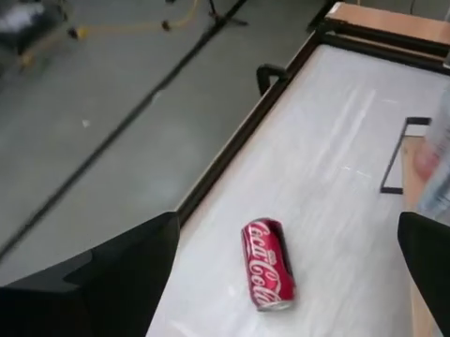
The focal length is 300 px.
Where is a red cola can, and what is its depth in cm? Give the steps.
Location: (270, 279)
Edges: (246, 268), (288, 261)
Apparent size = √((288 − 246)² + (268 − 261)²) = 43 px
Real size ≈ 5.9 cm
Depth = focal length × real size ÷ apparent size = 300 × 5.9 ÷ 43 = 41.2 cm
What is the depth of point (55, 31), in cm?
261.0
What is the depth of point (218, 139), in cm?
172.5
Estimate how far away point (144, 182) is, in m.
1.654
